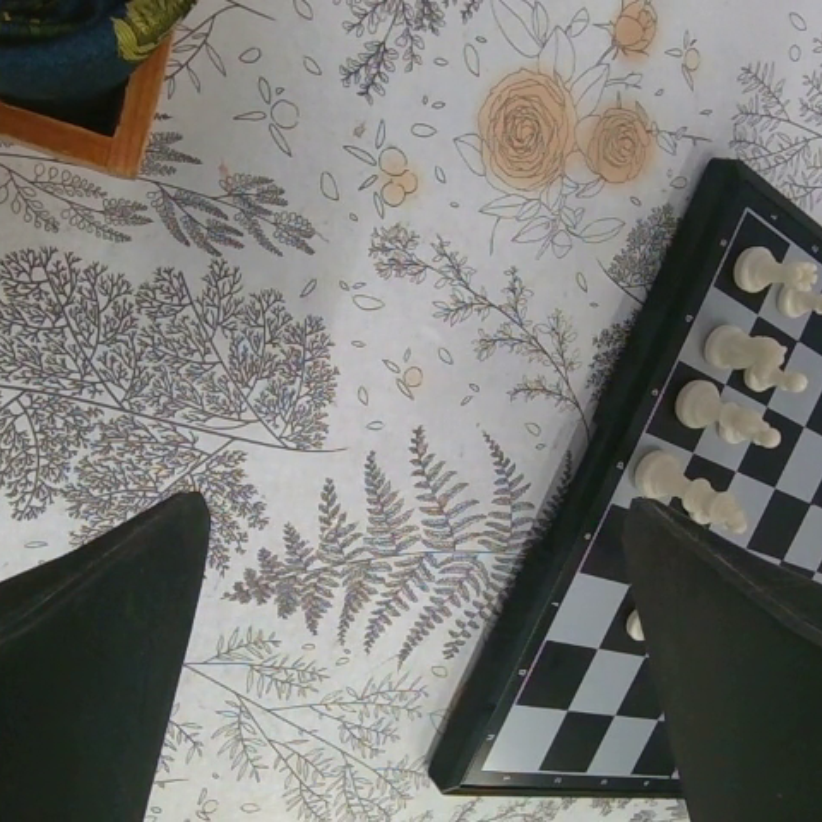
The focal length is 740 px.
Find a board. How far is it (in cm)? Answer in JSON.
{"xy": [555, 732], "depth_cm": 32.5}
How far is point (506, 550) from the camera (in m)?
0.30
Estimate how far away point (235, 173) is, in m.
0.21
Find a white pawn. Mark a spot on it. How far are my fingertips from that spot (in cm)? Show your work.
Where the fingertips would meet: pixel (419, 512), depth: about 14.9 cm
White pawn: pixel (761, 269), depth: about 28.8 cm
Forward = object depth - fingertip depth = 28.8 - 14.9 = 13.9 cm
Right of the fingertips: about 13.2 cm
Down from the fingertips: about -7.8 cm
Distance = sqrt(forward^2 + right^2 + down^2) = sqrt(13.9^2 + 13.2^2 + (-7.8)^2) = 20.7 cm
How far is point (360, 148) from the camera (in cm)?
22.7
